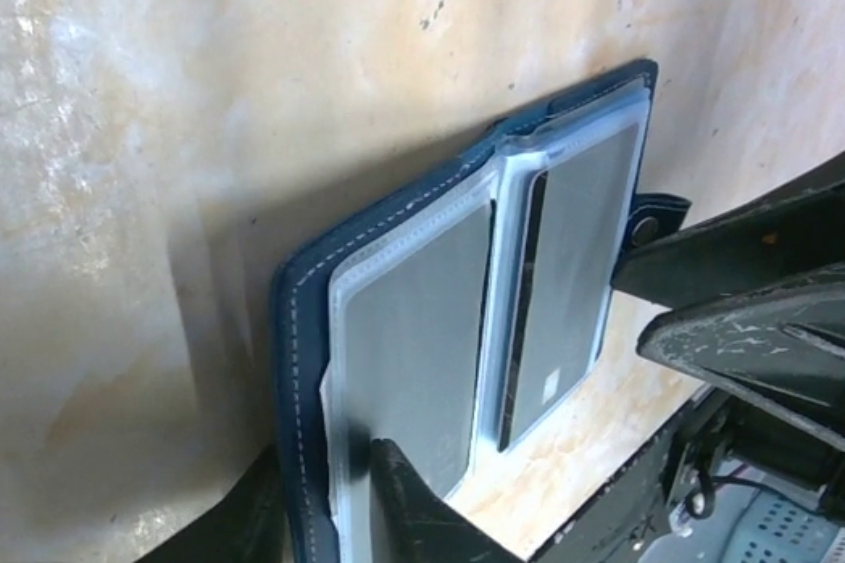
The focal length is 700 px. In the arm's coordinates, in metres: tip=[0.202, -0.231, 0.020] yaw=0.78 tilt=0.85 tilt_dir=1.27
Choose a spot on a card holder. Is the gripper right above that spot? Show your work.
Card holder: at (441, 302)
Going straight down, the gripper lands at: (330, 456)
Error right in the image ~ 0.033 m
Error up in the image ~ 0.026 m
Image right, in the arm's axes = (cos(yaw), sin(yaw)) = (cos(0.78), sin(0.78)) = (0.711, 0.703)
Image up, in the arm's axes = (-sin(yaw), cos(yaw)) = (-0.703, 0.711)
Move = error right * image right + error up * image up = 0.033 * (0.711, 0.703) + 0.026 * (-0.703, 0.711) = (0.005, 0.042) m
Goal = tip + move = (0.202, -0.231) + (0.005, 0.042) = (0.207, -0.189) m
Distance to move = sqrt(0.005**2 + 0.042**2) = 0.042 m
Lined up (within 0.02 m)? 0.042 >= 0.02, so no
